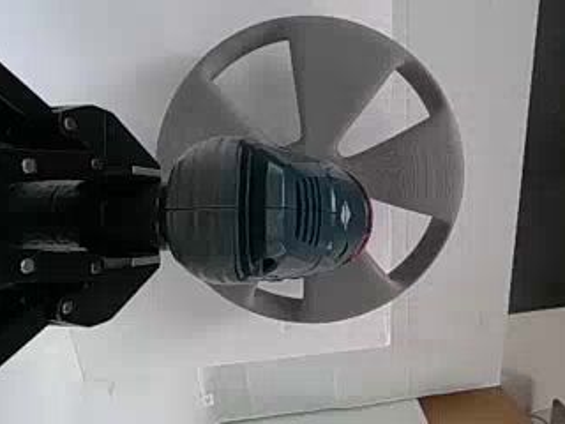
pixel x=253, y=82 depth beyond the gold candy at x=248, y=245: gold candy not visible
real distance pixel x=67, y=52 to pixel x=429, y=212: 0.392 meters
straight-line distance pixel x=210, y=386 to the wheel at x=412, y=174: 1.046 meters
